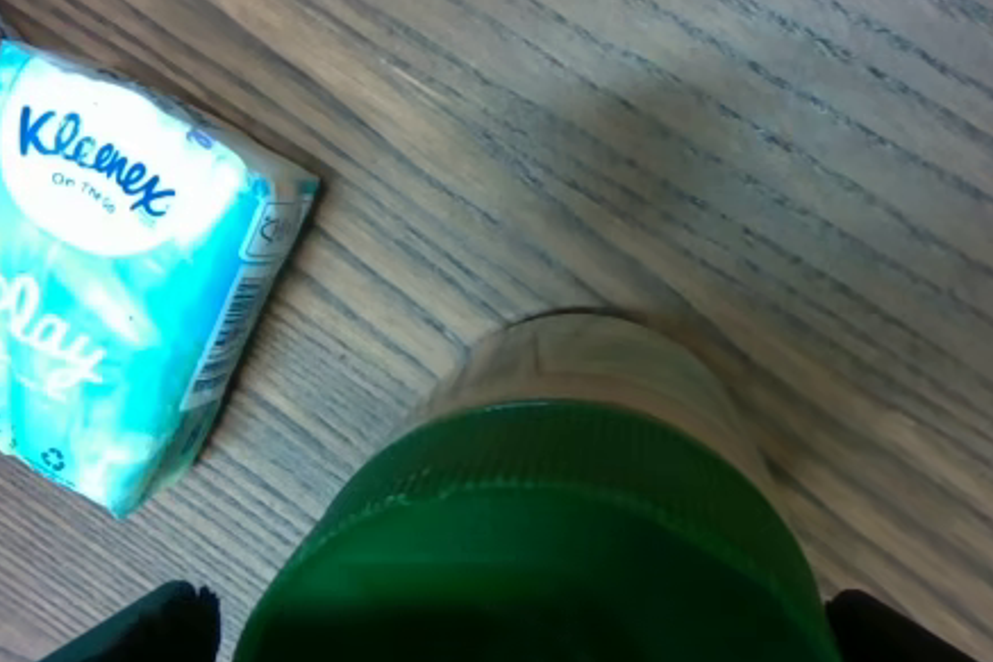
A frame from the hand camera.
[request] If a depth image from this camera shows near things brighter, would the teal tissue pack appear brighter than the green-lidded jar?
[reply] no
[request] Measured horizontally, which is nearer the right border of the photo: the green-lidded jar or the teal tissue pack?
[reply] the green-lidded jar
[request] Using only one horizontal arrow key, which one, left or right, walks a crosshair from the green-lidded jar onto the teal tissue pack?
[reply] left
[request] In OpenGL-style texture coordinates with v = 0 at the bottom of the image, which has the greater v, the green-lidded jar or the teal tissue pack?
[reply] the teal tissue pack
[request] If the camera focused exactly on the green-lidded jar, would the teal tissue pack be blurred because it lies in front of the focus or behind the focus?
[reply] behind the focus
